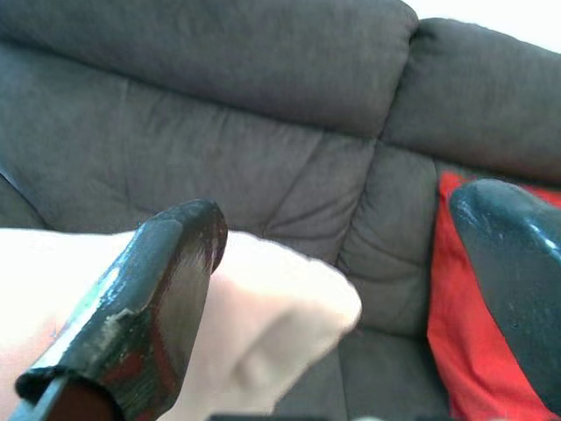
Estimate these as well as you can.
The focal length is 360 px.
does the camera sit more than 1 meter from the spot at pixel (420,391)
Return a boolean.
false
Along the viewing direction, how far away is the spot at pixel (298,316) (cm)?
approximately 13.0 centimeters
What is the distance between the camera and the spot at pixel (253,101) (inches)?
approximately 21.9 inches
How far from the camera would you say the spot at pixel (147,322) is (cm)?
approximately 5.8 centimeters
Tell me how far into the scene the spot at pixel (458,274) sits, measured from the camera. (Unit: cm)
approximately 54.5 centimeters
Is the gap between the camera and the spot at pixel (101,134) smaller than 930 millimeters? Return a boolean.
true
